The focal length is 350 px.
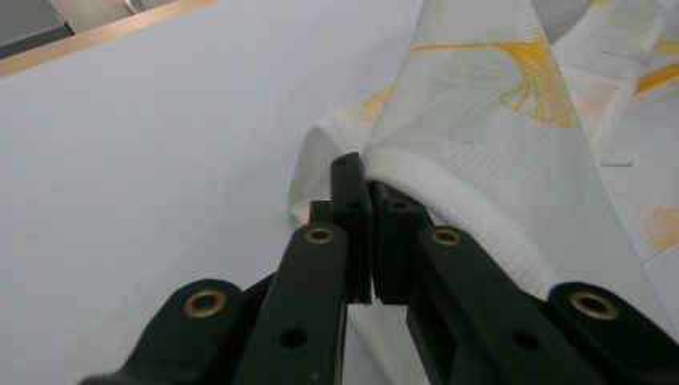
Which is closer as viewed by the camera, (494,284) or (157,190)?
(494,284)

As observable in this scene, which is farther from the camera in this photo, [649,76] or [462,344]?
[649,76]

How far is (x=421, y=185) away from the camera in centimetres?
9.8

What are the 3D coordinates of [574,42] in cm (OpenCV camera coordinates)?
(19.1, -12.2, 28.1)

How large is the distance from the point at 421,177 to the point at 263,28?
0.27m

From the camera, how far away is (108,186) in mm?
207

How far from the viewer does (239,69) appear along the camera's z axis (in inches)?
10.73

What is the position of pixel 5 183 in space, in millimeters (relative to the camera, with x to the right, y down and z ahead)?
(-199, -5, 206)

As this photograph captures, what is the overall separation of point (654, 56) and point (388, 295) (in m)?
0.34

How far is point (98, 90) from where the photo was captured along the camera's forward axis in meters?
0.26

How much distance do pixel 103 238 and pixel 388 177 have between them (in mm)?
169

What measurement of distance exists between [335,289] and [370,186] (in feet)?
0.16

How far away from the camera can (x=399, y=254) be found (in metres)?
0.09

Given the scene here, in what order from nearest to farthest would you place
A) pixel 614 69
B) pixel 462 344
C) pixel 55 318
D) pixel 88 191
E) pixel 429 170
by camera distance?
pixel 462 344 < pixel 429 170 < pixel 55 318 < pixel 88 191 < pixel 614 69

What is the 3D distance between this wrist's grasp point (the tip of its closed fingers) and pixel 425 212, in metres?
0.03

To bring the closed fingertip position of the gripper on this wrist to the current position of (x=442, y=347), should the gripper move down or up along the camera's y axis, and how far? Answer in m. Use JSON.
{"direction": "down", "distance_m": 0.029}

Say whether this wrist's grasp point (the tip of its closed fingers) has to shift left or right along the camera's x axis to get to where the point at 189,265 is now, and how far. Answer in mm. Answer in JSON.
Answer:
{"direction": "left", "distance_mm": 88}

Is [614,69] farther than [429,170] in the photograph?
Yes

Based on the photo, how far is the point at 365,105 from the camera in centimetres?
24.7

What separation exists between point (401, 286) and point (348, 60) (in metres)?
0.23

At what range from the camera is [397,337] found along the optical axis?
161 mm

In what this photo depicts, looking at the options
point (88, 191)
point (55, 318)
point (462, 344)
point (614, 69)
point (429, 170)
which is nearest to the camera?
point (462, 344)

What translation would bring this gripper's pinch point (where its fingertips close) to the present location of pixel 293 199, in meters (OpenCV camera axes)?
(-0.037, 0.002, 0.092)

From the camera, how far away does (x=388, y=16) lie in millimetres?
321

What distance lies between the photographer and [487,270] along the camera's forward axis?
67 millimetres

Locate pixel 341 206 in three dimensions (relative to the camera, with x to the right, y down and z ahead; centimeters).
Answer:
(0.1, 0.3, 8.9)

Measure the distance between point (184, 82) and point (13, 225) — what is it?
139 mm
